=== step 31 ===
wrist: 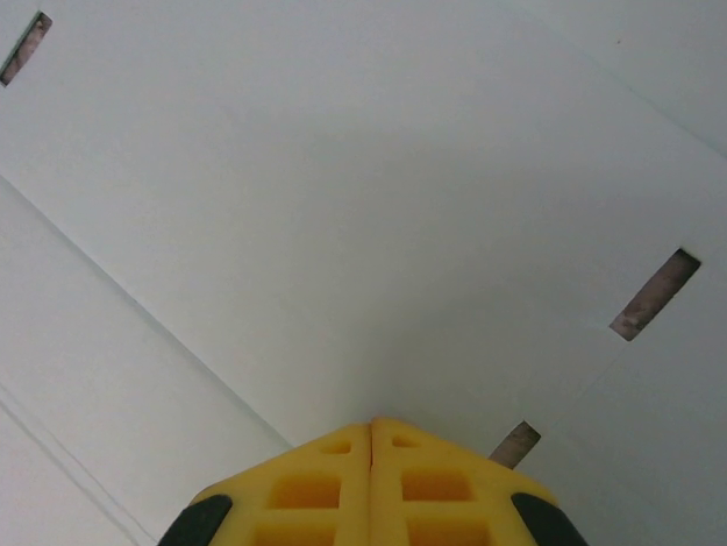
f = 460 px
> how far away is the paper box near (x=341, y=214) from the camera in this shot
0.099 m
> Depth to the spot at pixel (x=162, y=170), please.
0.106 m
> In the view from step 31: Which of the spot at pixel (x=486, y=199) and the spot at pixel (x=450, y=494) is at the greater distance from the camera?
the spot at pixel (x=486, y=199)
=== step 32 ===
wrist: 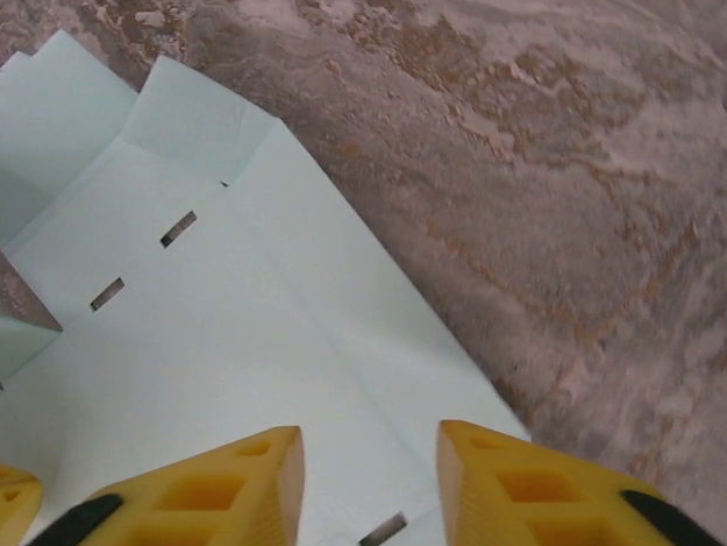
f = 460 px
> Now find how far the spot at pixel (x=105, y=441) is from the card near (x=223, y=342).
0.070 m
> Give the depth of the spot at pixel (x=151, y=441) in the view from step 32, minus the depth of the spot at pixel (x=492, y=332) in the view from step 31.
0.097 m
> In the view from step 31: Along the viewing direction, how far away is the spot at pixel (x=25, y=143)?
0.112 m
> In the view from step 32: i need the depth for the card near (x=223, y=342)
0.190 m
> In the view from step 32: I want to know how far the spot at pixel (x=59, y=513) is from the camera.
0.196 m
